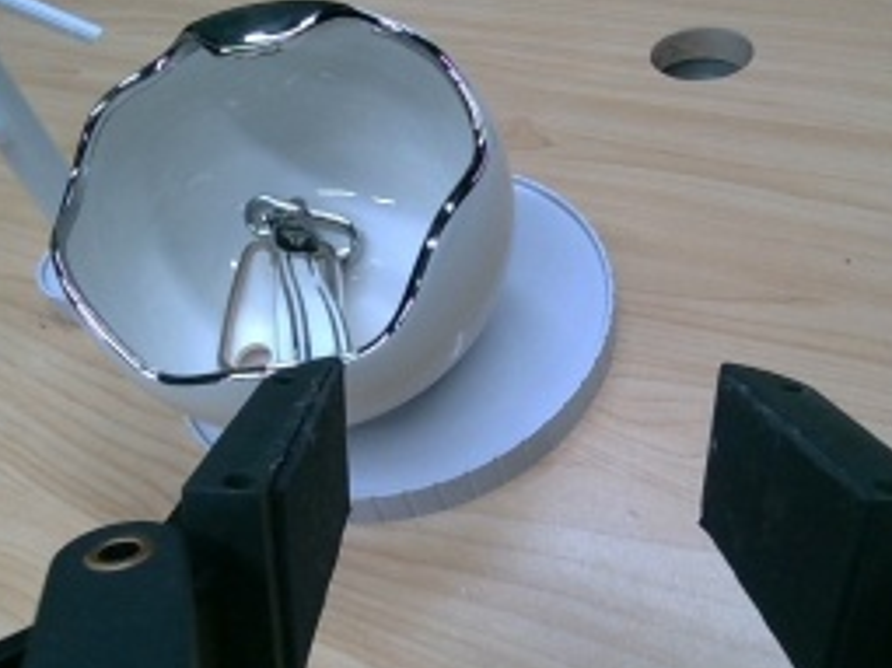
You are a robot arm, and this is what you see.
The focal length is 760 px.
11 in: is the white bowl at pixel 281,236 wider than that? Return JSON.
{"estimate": false}
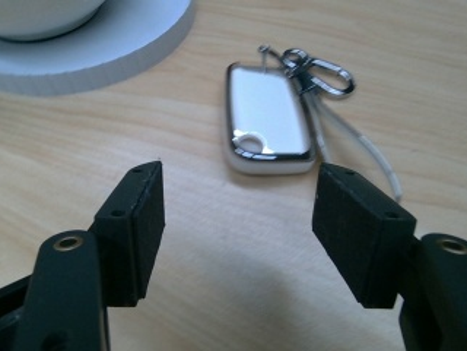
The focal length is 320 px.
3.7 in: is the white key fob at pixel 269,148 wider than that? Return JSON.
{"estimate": false}
